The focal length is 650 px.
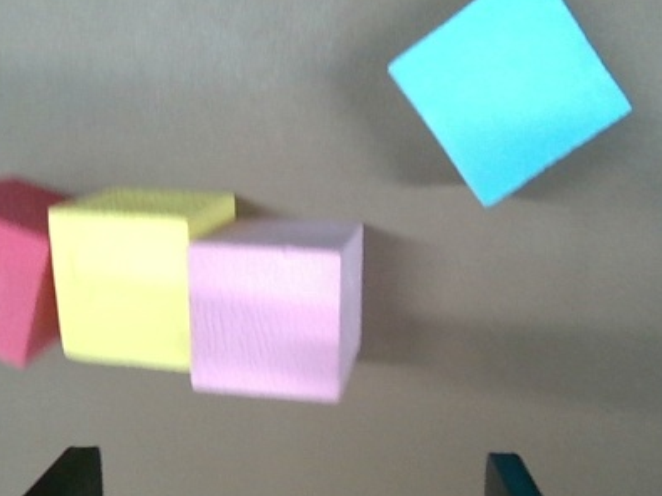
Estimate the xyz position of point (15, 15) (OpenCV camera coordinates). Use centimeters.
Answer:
(-14.7, -10.9, 30.1)

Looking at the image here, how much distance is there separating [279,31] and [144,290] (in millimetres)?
126

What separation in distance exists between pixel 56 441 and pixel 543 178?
287 mm

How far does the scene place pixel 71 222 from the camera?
0.258 m

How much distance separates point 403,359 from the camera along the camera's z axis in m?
0.313

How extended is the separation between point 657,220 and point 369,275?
12.9 cm

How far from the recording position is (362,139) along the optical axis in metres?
0.291

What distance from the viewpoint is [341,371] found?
0.836 ft

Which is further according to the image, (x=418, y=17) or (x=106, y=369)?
(x=106, y=369)

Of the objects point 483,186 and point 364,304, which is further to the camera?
point 364,304

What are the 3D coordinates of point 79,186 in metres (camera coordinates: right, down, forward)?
(-0.123, -0.030, 0.317)

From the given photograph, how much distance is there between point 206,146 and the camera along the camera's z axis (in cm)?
30.2

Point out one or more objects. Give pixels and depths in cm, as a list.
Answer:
- blue block (510, 79): 22.0 cm

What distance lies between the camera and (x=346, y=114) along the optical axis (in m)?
0.289

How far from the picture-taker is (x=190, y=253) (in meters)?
0.250

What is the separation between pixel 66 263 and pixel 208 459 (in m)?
0.139

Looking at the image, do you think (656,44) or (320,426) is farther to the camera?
(320,426)

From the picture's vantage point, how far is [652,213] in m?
0.279
